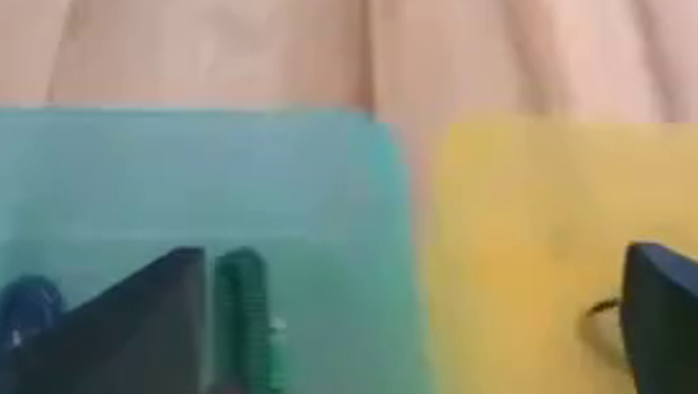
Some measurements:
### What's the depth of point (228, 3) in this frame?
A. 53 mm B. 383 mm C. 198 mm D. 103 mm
B.

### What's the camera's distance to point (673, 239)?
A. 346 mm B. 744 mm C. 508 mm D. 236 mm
A.

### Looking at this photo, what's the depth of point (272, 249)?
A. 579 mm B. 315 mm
B.

